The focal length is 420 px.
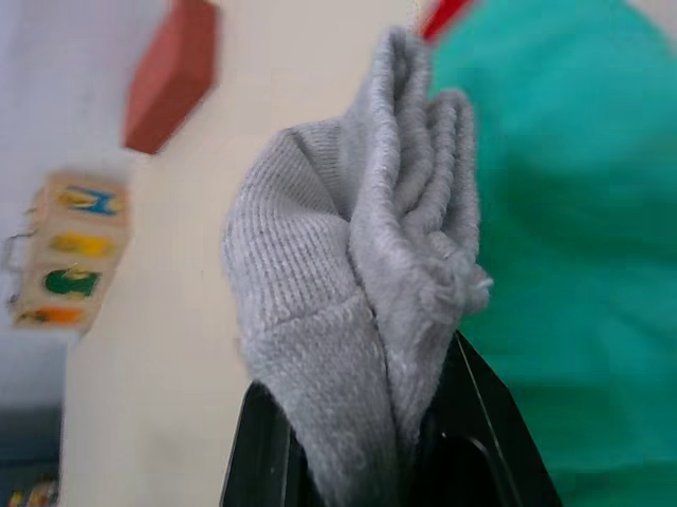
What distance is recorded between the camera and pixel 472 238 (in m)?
0.07

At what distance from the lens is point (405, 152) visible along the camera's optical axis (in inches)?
3.28

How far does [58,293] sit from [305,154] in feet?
2.70

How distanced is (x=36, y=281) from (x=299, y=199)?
820mm

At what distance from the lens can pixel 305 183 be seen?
0.09m

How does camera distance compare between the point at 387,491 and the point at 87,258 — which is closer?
the point at 387,491

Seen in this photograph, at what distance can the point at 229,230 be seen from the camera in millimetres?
73

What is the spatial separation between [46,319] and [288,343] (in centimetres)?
90.8

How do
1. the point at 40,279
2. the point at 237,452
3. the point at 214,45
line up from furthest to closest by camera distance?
1. the point at 40,279
2. the point at 214,45
3. the point at 237,452

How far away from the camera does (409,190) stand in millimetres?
78

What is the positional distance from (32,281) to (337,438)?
0.85 m

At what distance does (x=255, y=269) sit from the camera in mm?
64

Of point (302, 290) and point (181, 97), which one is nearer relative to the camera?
point (302, 290)

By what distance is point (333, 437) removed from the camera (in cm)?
5.4

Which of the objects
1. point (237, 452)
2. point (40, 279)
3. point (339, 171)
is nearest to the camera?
point (237, 452)

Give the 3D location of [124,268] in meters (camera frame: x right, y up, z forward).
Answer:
(-0.377, -0.033, 0.718)

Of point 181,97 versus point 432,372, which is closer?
point 432,372

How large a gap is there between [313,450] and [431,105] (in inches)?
2.90

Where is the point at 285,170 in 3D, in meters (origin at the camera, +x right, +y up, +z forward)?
(-0.011, 0.016, 0.085)

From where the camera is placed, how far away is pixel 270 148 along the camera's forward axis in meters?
0.09

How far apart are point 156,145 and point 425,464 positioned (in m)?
0.69

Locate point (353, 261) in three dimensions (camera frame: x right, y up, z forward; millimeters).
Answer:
(2, -2, 68)

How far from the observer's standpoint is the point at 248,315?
6.1 cm
